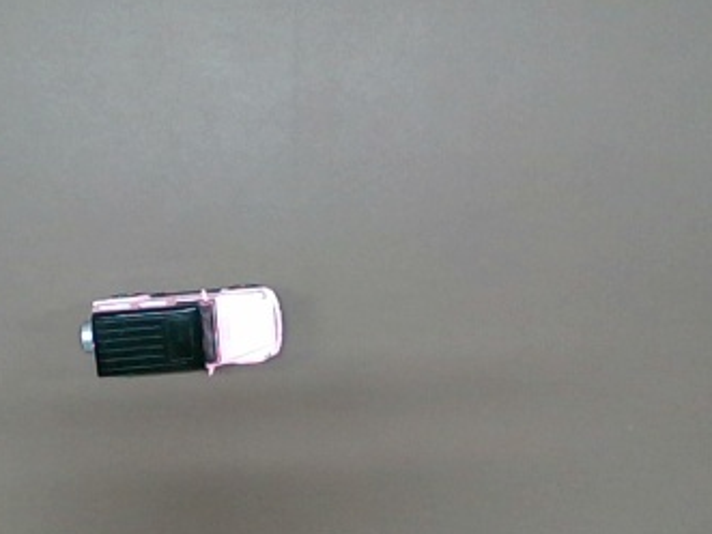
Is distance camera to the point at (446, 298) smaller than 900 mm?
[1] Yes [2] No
[1]
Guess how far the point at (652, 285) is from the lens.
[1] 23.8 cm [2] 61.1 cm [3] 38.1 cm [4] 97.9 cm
[2]
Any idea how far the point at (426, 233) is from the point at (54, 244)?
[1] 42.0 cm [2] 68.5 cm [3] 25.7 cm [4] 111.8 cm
[3]
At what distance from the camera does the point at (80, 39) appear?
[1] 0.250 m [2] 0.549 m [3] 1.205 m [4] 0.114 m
[2]
